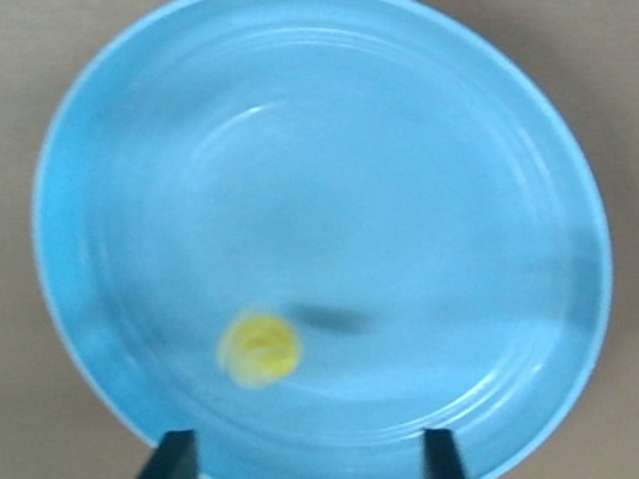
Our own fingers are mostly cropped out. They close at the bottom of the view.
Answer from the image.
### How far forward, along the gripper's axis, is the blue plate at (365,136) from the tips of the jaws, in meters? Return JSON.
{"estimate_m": 0.07}

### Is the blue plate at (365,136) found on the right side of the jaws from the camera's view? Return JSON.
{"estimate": true}

